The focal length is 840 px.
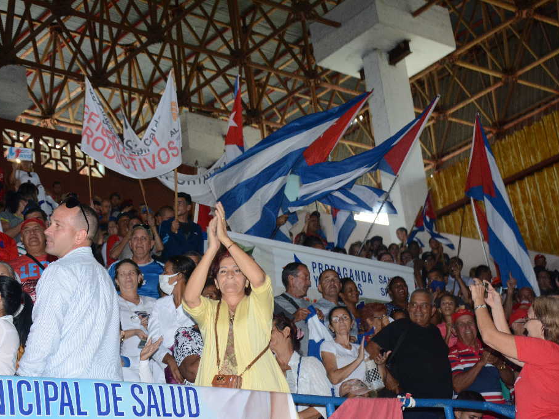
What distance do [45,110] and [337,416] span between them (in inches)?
593

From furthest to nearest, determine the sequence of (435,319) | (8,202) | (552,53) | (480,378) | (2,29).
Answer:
(552,53), (2,29), (8,202), (435,319), (480,378)

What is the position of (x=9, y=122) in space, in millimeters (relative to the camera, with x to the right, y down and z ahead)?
(-4980, -1607, 15408)

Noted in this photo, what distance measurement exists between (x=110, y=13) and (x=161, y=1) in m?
2.25

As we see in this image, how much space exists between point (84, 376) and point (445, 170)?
17771 millimetres

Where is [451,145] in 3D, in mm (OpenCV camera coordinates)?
(4858, -1816, 23736)

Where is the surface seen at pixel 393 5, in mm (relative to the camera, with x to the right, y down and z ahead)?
(2033, -3661, 15073)

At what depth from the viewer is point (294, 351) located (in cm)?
514

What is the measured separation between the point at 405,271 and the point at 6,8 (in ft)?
40.8

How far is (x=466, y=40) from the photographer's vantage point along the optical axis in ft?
61.1

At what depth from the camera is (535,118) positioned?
21.3 m

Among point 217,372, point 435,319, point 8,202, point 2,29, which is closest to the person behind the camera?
point 217,372

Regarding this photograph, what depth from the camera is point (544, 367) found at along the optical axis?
426 cm

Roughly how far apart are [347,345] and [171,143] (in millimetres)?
2740

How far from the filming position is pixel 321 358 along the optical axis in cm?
570

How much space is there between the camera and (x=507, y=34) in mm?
21532

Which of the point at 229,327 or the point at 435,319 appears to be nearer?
the point at 229,327

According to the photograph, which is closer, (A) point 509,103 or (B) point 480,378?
(B) point 480,378

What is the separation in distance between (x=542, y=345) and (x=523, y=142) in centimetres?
1497

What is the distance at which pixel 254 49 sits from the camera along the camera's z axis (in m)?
17.0

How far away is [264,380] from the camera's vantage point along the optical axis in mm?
3814

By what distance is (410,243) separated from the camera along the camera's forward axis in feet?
37.9

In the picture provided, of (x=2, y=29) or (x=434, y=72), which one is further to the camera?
(x=434, y=72)
